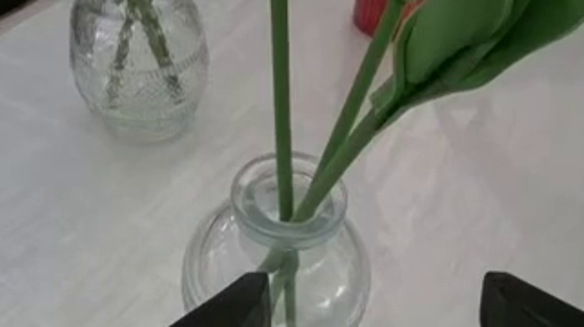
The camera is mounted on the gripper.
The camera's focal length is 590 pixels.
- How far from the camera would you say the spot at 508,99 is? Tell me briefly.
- The camera is separated from the spot at 508,99 by 42.5 centimeters.
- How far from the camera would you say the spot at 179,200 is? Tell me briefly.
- The camera is separated from the spot at 179,200 by 32.6 centimeters.
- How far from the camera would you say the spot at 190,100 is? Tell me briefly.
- The camera is separated from the spot at 190,100 by 34.5 centimeters.
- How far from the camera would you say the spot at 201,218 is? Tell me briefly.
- The camera is separated from the spot at 201,218 by 31.9 centimeters.
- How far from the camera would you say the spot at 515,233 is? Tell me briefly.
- The camera is separated from the spot at 515,233 by 33.7 centimeters.
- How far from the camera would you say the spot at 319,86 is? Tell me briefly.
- The camera is separated from the spot at 319,86 by 40.9 centimeters.
